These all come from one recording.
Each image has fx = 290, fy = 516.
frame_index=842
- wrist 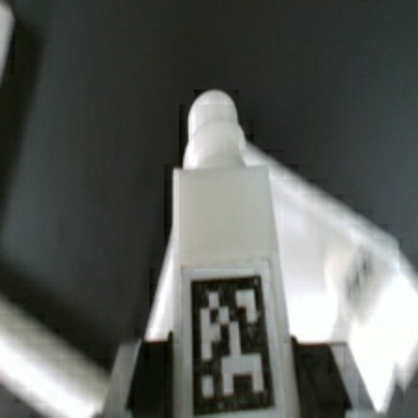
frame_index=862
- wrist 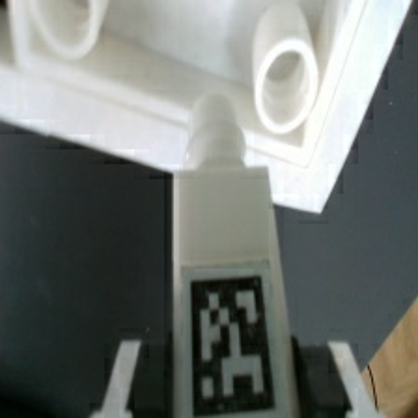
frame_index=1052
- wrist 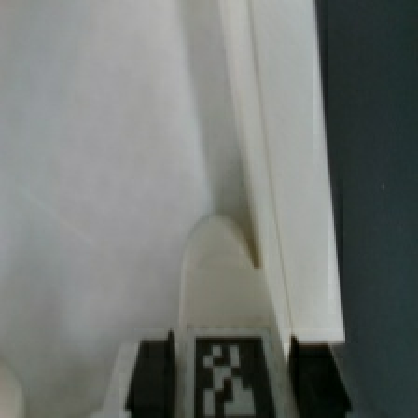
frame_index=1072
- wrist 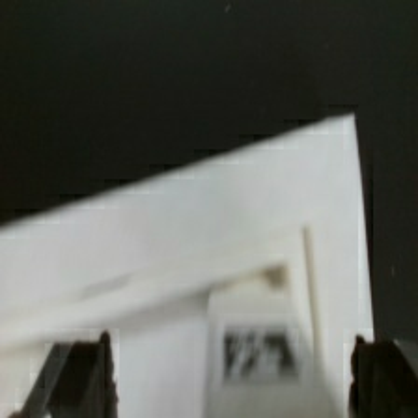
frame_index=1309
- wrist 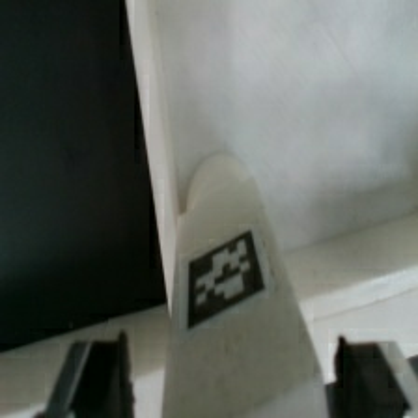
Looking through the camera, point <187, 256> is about 10 cm away.
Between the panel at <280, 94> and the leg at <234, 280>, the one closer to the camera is the leg.
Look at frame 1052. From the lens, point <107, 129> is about 12 cm away.
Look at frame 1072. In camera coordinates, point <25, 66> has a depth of 14 cm.
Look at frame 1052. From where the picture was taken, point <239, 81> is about 10 cm away.
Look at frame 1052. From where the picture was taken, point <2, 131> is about 12 cm away.
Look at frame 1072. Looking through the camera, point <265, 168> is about 11 cm away.
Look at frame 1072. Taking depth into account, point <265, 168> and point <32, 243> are 10 cm apart.
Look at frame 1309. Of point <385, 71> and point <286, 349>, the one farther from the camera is point <385, 71>.
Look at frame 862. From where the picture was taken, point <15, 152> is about 21 cm away.
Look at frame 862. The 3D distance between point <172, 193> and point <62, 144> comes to 8 cm.
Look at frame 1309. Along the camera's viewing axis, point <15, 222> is 14 cm out.
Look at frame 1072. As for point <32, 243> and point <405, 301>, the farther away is point <405, 301>.
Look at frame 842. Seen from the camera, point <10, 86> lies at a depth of 27 cm.
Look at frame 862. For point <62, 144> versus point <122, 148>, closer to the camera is point <122, 148>.
